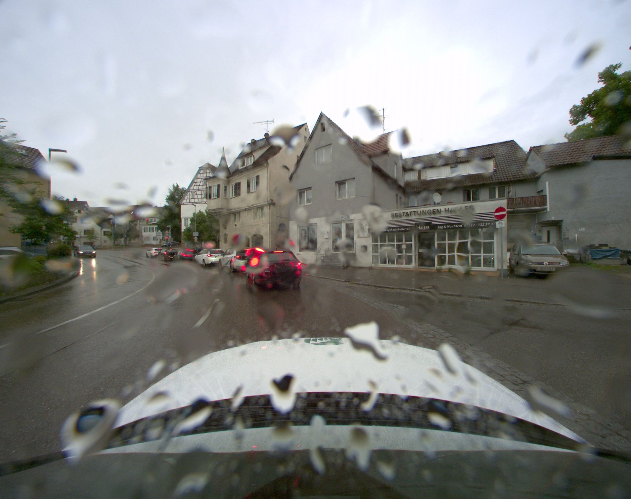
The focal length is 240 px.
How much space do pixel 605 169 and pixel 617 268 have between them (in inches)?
318

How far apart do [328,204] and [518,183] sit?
638 inches

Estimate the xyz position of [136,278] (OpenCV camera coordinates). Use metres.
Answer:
(-10.05, 1.63, 12.96)

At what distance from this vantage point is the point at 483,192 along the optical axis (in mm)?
20840

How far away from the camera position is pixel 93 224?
6468 cm

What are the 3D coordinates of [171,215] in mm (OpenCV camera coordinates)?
(-43490, -9534, 68972)

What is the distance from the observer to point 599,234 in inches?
659

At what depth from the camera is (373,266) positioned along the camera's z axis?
15227mm

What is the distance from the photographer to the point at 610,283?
9439 mm

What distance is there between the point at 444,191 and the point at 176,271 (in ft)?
76.7

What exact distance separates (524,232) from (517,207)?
234cm

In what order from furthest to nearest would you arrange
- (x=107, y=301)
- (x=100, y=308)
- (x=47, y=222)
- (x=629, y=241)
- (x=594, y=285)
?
1. (x=629, y=241)
2. (x=47, y=222)
3. (x=594, y=285)
4. (x=107, y=301)
5. (x=100, y=308)

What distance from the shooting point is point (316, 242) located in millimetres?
18640

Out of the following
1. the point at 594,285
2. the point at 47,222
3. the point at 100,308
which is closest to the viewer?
the point at 100,308

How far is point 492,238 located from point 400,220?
4.90m

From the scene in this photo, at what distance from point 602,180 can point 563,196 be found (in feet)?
7.11

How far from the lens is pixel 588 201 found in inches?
668

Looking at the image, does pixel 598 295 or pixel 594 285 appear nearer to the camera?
pixel 598 295

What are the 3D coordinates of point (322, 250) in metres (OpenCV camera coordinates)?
(0.19, 0.17, 18.14)

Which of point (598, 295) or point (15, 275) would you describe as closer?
point (598, 295)

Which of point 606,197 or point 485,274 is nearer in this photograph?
point 485,274

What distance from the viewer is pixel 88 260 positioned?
105ft

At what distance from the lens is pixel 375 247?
1557 centimetres
